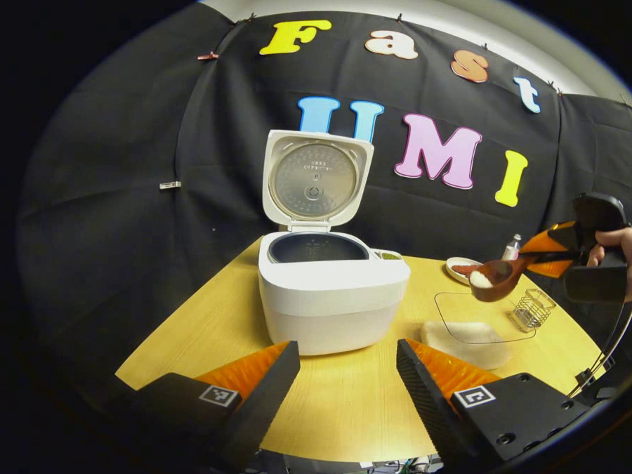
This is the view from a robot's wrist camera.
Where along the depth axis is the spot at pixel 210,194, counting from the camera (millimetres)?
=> 874 millimetres
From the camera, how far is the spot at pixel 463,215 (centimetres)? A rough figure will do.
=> 81 centimetres
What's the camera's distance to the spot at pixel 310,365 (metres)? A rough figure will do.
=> 0.32 metres
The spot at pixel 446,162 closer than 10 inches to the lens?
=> no
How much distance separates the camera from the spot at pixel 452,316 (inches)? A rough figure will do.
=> 18 inches
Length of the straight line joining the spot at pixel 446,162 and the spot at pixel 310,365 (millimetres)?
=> 909 millimetres
